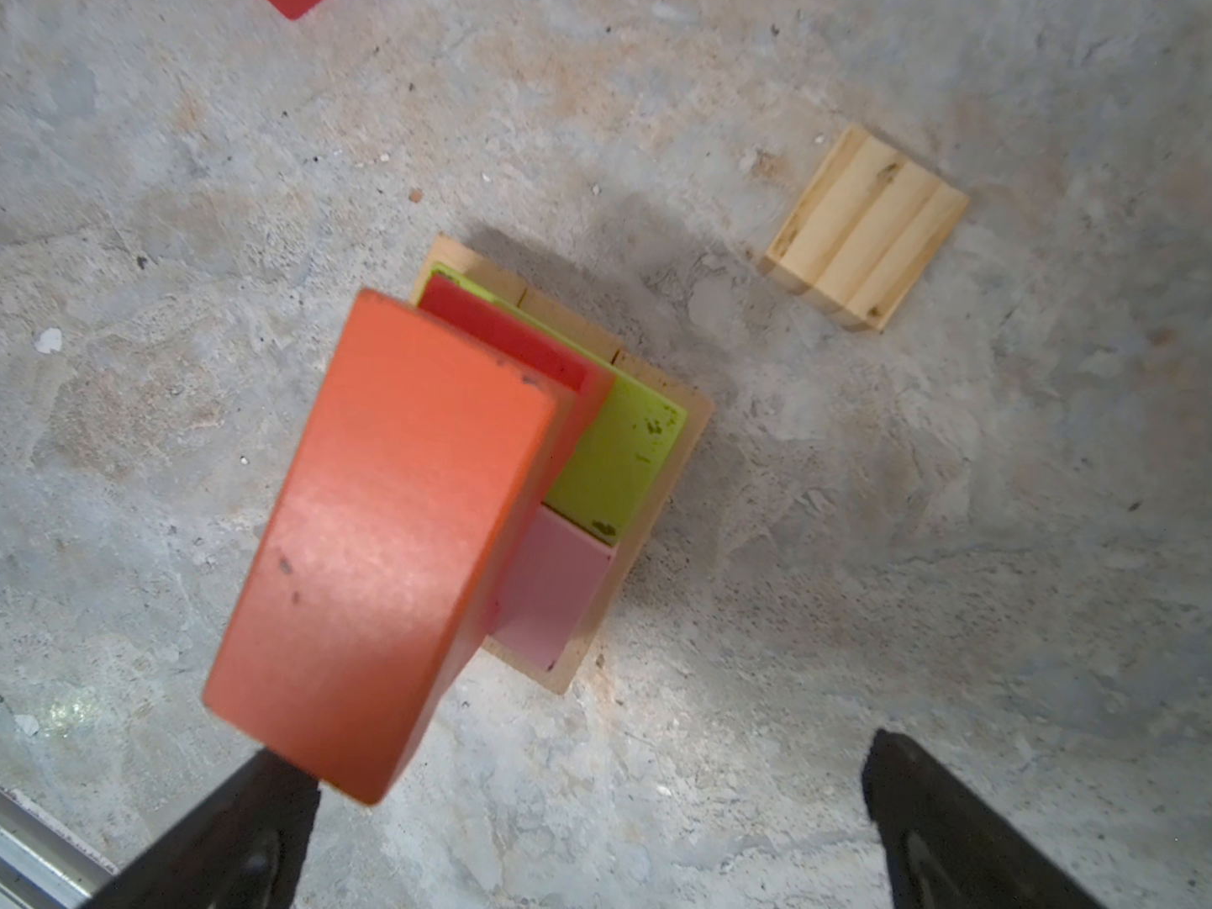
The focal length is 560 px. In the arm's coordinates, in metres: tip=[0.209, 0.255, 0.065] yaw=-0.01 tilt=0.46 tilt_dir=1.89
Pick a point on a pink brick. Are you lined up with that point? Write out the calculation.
Pink brick: pixel (551, 590)
Going straight down, the gripper lands at: (613, 643)
Error right in the picture ≈ -0.009 m
Error up in the picture ≈ 0.021 m
Picture right, in the arm's axes = (cos(yaw), sin(yaw)) = (cos(-0.01), sin(-0.01)) = (1.000, -0.010)
Picture up, in the arm's axes = (-sin(yaw), cos(yaw)) = (0.010, 1.000)
Move = error right × picture right + error up × picture up = -0.009 × (1.000, -0.010) + 0.021 × (0.010, 1.000) = (-0.009, 0.021) m
Target = tip + move = (0.209, 0.255) + (-0.009, 0.021) = (0.200, 0.276) m
Distance to move = √((-0.009)² + 0.021²) = 0.023 m
Lined up (within 0.02 m)? 0.023 ≥ 0.02, so no
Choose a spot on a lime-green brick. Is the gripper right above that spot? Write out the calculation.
Lime-green brick: pixel (617, 458)
Going straight down, the gripper lands at: (613, 643)
Error right in the picture ≈ 0.005 m
Error up in the picture ≈ 0.047 m
Picture right, in the arm's axes = (cos(yaw), sin(yaw)) = (cos(-0.01), sin(-0.01)) = (1.000, -0.010)
Picture up, in the arm's axes = (-sin(yaw), cos(yaw)) = (0.010, 1.000)
Move = error right × picture right + error up × picture up = 0.005 × (1.000, -0.010) + 0.047 × (0.010, 1.000) = (0.005, 0.047) m
Target = tip + move = (0.209, 0.255) + (0.005, 0.047) = (0.214, 0.302) m
Distance to move = √(0.005² + 0.047²) = 0.047 m
Lined up (within 0.02 m)? 0.047 ≥ 0.02, so no
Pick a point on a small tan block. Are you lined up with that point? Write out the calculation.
Small tan block: pixel (865, 240)
Going straight down, the gripper lands at: (613, 643)
Error right in the picture ≈ 0.055 m
Error up in the picture ≈ 0.090 m
Picture right, in the arm's axes = (cos(yaw), sin(yaw)) = (cos(-0.01), sin(-0.01)) = (1.000, -0.010)
Picture up, in the arm's axes = (-sin(yaw), cos(yaw)) = (0.010, 1.000)
Move = error right × picture right + error up × picture up = 0.055 × (1.000, -0.010) + 0.090 × (0.010, 1.000) = (0.056, 0.089) m
Target = tip + move = (0.209, 0.255) + (0.056, 0.089) = (0.265, 0.344) m
Distance to move = √(0.056² + 0.089²) = 0.105 m
Lined up (within 0.02 m)? 0.105 ≥ 0.02, so no
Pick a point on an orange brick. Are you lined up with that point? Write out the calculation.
Orange brick: pixel (386, 530)
Going straight down, the gripper lands at: (613, 643)
Error right in the picture ≈ -0.021 m
Error up in the picture ≈ 0.041 m
Picture right, in the arm's axes = (cos(yaw), sin(yaw)) = (cos(-0.01), sin(-0.01)) = (1.000, -0.010)
Picture up, in the arm's axes = (-sin(yaw), cos(yaw)) = (0.010, 1.000)
Move = error right × picture right + error up × picture up = -0.021 × (1.000, -0.010) + 0.041 × (0.010, 1.000) = (-0.021, 0.041) m
Target = tip + move = (0.209, 0.255) + (-0.021, 0.041) = (0.188, 0.296) m
Distance to move = √((-0.021)² + 0.041²) = 0.046 m
Lined up (within 0.02 m)? 0.046 ≥ 0.02, so no
